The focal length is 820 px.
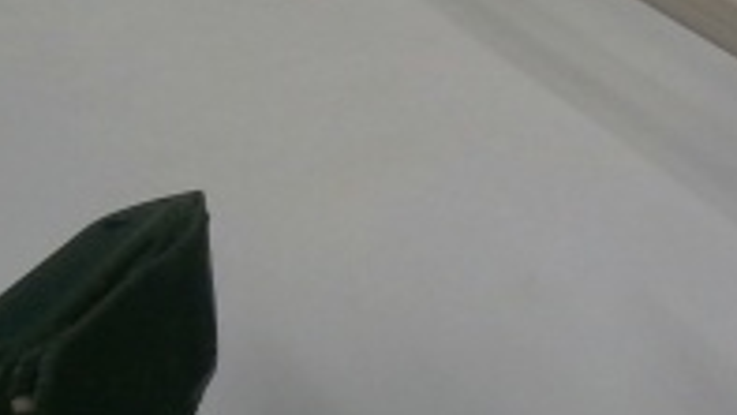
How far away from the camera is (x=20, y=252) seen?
0.576ft

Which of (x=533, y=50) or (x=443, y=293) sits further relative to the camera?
(x=533, y=50)

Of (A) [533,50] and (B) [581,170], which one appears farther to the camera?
(A) [533,50]

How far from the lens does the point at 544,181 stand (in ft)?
0.640

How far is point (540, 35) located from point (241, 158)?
0.102 meters

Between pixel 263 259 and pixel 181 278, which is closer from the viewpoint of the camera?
pixel 181 278

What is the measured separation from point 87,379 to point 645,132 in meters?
0.176

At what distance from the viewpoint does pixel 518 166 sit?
0.199 metres

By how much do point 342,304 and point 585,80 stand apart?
106mm

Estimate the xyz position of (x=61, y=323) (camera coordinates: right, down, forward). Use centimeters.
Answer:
(-2.3, 0.9, 6.6)

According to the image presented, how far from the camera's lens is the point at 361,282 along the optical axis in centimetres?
17.2

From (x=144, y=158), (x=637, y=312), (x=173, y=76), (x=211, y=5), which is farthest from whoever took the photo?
(x=211, y=5)

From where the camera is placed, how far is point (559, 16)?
251mm

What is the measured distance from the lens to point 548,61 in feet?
0.762

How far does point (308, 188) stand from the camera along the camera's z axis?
0.192 meters

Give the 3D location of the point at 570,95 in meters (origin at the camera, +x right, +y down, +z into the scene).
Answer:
(0.057, -0.031, 0.222)

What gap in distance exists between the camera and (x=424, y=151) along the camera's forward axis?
202 millimetres

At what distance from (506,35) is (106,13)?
0.379ft

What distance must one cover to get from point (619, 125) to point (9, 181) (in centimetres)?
14.8

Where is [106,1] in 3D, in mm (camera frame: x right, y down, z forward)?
(-75, -60, 246)

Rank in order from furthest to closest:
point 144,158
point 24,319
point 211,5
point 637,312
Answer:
point 211,5 > point 144,158 > point 637,312 > point 24,319

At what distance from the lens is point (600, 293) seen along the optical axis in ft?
0.559

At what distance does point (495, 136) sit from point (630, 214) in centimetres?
4.0
